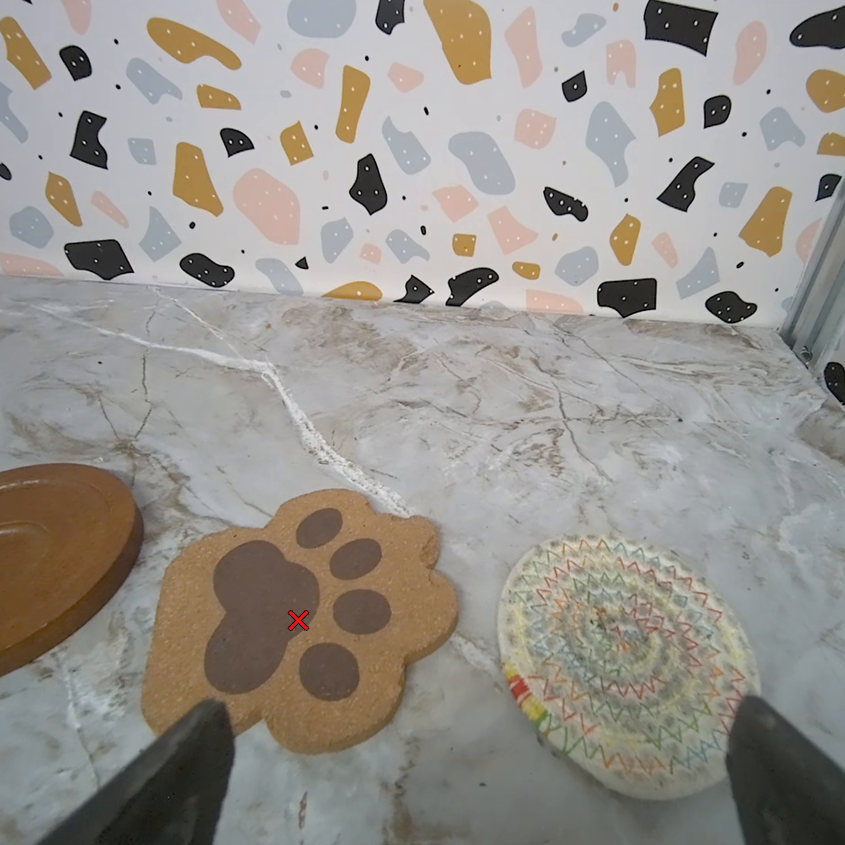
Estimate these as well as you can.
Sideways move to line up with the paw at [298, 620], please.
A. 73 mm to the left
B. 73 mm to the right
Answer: A
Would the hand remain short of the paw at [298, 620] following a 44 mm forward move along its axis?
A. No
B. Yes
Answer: B
